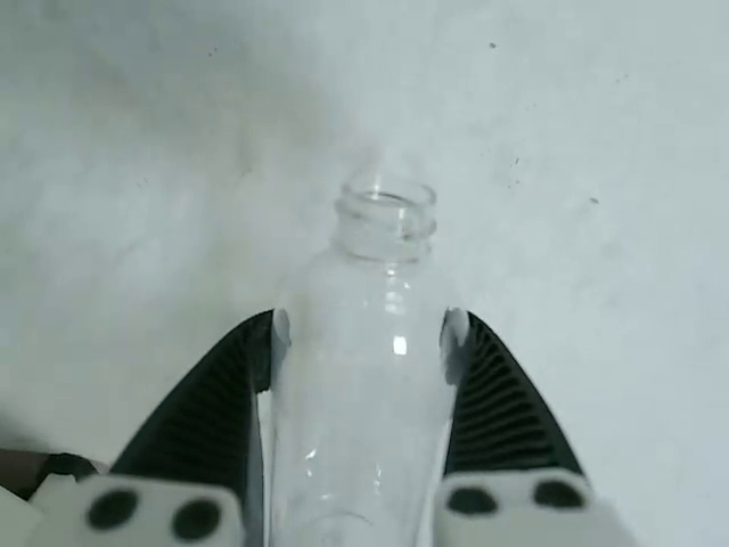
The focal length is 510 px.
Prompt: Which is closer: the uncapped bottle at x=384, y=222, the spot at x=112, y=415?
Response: The uncapped bottle at x=384, y=222

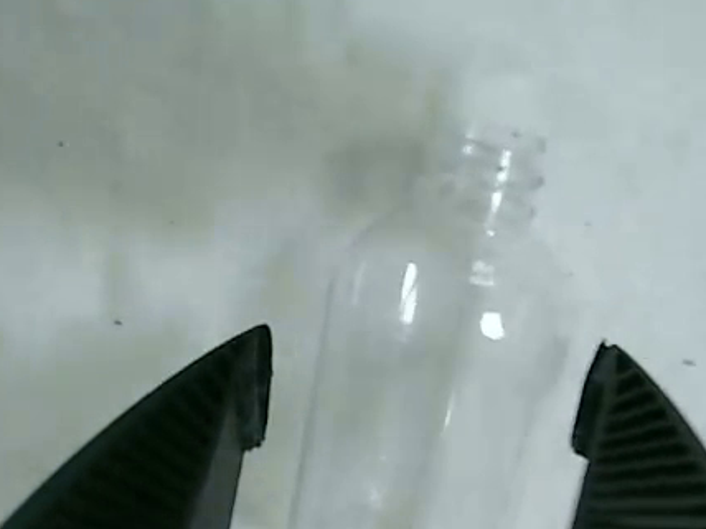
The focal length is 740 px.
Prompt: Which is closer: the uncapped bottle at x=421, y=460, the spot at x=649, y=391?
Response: The spot at x=649, y=391

